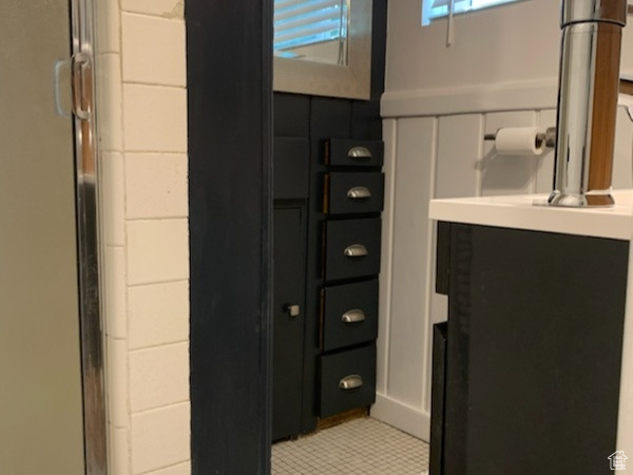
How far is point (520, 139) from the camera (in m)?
1.551
